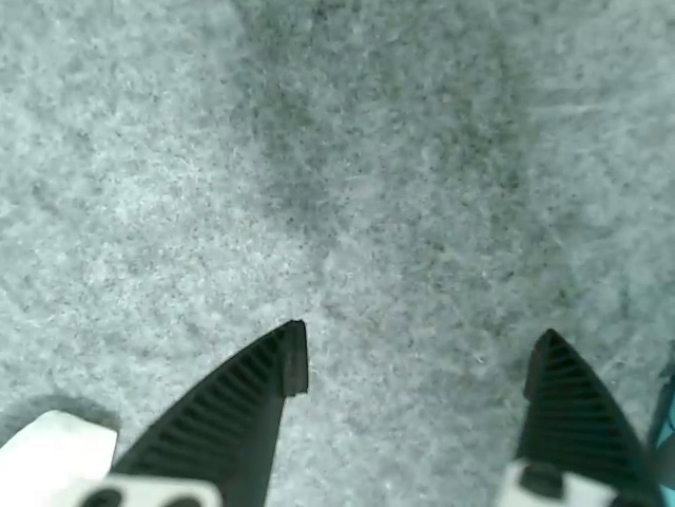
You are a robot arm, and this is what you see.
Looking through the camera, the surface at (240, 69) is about 12.3 centimetres away.
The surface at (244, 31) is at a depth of 11.9 centimetres.
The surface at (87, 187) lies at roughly 13.5 centimetres from the camera.
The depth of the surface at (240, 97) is 12.6 centimetres.
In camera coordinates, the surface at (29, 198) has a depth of 13.5 centimetres.
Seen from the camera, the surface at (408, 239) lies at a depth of 14.5 centimetres.
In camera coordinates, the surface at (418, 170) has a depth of 13.6 centimetres.
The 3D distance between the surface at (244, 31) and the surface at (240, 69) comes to 0.9 centimetres.
